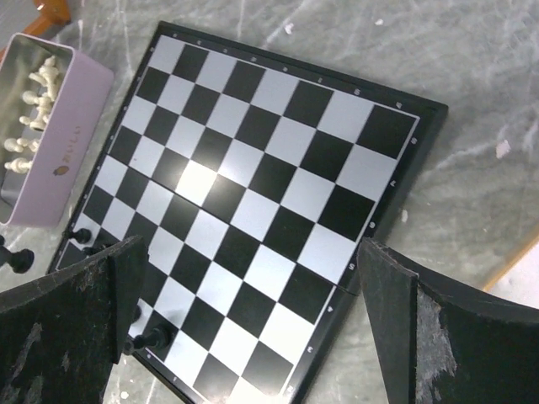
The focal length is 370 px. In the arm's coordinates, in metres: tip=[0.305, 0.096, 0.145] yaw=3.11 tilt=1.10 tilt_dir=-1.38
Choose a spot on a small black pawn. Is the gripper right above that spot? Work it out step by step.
Small black pawn: at (19, 261)
Where the gripper would land: (327, 256)
Gap right in the image ≈ -0.159 m
Gap up in the image ≈ -0.005 m
Image right, in the arm's axes = (cos(yaw), sin(yaw)) = (cos(3.11), sin(3.11)) = (-1.000, 0.032)
Image up, in the arm's axes = (-sin(yaw), cos(yaw)) = (-0.032, -1.000)
Move = gap right * image right + gap up * image up = -0.159 * (-1.000, 0.032) + (-0.005) * (-0.032, -1.000) = (0.159, 0.000) m
New position = tip + move = (0.305, 0.096) + (0.159, 0.000) = (0.464, 0.096) m
Length of the move = sqrt(0.159^2 + 0.000^2) = 0.159 m
Lined up (within 0.02 m)? 0.159 >= 0.02, so no
